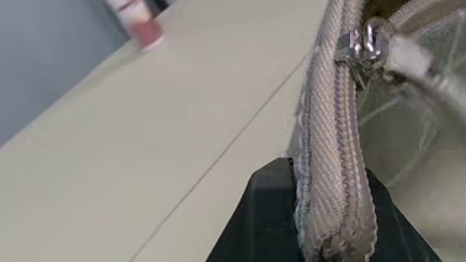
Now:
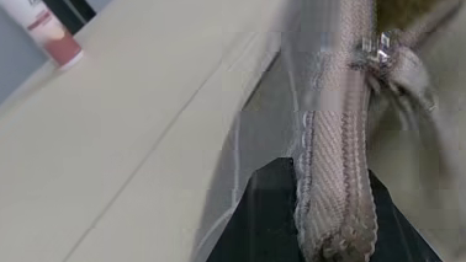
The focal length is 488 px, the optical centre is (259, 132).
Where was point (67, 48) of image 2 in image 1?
[150, 31]
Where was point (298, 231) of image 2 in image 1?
on the gripper
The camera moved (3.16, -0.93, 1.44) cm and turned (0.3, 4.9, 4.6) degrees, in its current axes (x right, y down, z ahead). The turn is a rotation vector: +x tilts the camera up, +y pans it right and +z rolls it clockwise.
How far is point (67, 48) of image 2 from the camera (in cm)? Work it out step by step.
Same point in image 1: (150, 31)
Lens distortion: small
With the camera's turn undone = (150, 31) rotated by (-0.3, -4.9, -4.6) degrees = (97, 42)
Parallax in x = 97 − 67 = 30 px
Pixels from centre = 97 − 259 = -162 px
Depth = (focal length × move right − pixels from centre × move ahead) / parallax = (488 × 3.16 − (-162) × 1.44) / 30 = (1542.08 − (-233.28)) / 30 = 1775.36 / 30 = 59.2 cm
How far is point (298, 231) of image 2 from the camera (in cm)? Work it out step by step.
Same point in image 1: it moves with the camera, so can't triangulate
Depth by eye ≈ 6.7 cm
